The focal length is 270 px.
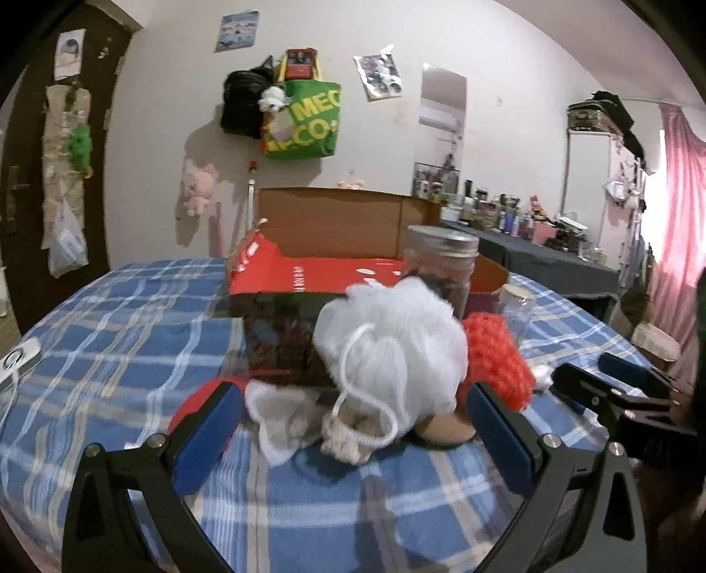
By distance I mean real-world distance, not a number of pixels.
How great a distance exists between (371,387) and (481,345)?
8.9 centimetres

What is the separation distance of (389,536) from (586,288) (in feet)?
4.896

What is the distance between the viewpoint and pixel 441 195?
1340 millimetres

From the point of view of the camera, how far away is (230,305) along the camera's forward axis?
26.4 cm

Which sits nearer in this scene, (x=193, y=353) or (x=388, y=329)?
(x=388, y=329)

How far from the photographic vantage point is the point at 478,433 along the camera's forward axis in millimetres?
89

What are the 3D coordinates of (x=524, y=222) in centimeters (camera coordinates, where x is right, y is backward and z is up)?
(97.3, -126.9, 47.5)

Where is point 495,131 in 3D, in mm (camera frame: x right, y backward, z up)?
(865, -1230, 1069)

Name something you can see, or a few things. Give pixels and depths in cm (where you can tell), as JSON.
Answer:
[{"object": "open red cardboard box", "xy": [326, 273], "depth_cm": 44.3}, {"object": "white mesh pouf", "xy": [392, 348]}, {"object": "red knitted sponge", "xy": [496, 359], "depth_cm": 15.8}]

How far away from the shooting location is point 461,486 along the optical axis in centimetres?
12.9

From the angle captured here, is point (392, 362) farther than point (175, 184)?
No

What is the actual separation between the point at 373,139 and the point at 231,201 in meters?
0.770

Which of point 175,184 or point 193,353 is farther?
point 175,184

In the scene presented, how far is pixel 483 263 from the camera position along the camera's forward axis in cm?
37.5

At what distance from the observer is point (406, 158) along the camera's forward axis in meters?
1.244

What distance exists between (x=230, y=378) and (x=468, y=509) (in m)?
0.197

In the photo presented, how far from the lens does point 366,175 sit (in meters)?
1.249

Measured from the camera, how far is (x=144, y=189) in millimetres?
1005
